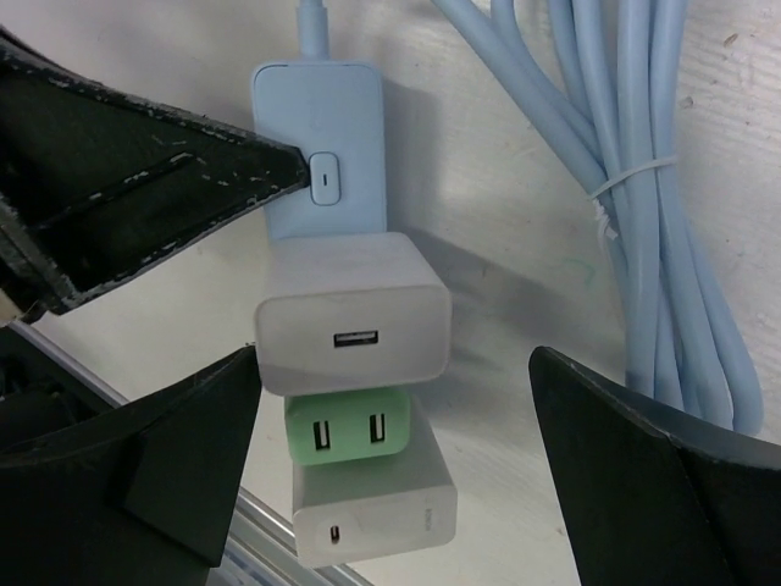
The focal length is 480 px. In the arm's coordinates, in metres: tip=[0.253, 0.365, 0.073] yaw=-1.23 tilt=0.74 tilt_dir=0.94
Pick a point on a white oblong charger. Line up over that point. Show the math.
White oblong charger: pixel (372, 513)
Going straight down, the gripper lands at: (395, 358)
Offset right in the image ≈ -0.003 m
Offset up in the image ≈ -0.051 m
Image right, in the arm's axes = (cos(yaw), sin(yaw)) = (cos(-1.23), sin(-1.23)) = (0.334, -0.942)
Image up, in the arm's axes = (-sin(yaw), cos(yaw)) = (0.942, 0.334)
Move = offset right · image right + offset up · image up = -0.003 · (0.334, -0.942) + (-0.051) · (0.942, 0.334) = (-0.049, -0.014) m
Target = tip + move = (0.253, 0.365) + (-0.049, -0.014) = (0.204, 0.351) m
Distance to move = √((-0.049)² + (-0.014)²) = 0.051 m
Already lined up (within 0.02 m)? 0.051 ≥ 0.02, so no
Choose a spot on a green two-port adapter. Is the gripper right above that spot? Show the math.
Green two-port adapter: pixel (348, 434)
Going straight down, the gripper lands at: (395, 358)
Offset right in the image ≈ -0.013 m
Offset up in the image ≈ -0.026 m
Image right, in the arm's axes = (cos(yaw), sin(yaw)) = (cos(-1.23), sin(-1.23)) = (0.334, -0.942)
Image up, in the arm's axes = (-sin(yaw), cos(yaw)) = (0.942, 0.334)
Move = offset right · image right + offset up · image up = -0.013 · (0.334, -0.942) + (-0.026) · (0.942, 0.334) = (-0.029, 0.004) m
Target = tip + move = (0.253, 0.365) + (-0.029, 0.004) = (0.224, 0.369) m
Distance to move = √((-0.029)² + 0.004²) = 0.029 m
Lined up (within 0.02 m)? 0.029 ≥ 0.02, so no
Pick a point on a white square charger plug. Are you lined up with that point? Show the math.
White square charger plug: pixel (354, 327)
Going straight down, the gripper lands at: (395, 358)
Offset right in the image ≈ -0.003 m
Offset up in the image ≈ 0.016 m
Image right, in the arm's axes = (cos(yaw), sin(yaw)) = (cos(-1.23), sin(-1.23)) = (0.334, -0.942)
Image up, in the arm's axes = (-sin(yaw), cos(yaw)) = (0.942, 0.334)
Move = offset right · image right + offset up · image up = -0.003 · (0.334, -0.942) + 0.016 · (0.942, 0.334) = (0.014, 0.008) m
Target = tip + move = (0.253, 0.365) + (0.014, 0.008) = (0.267, 0.373) m
Distance to move = √(0.014² + 0.008²) = 0.016 m
Lined up (within 0.02 m)? 0.016 < 0.02, so yes
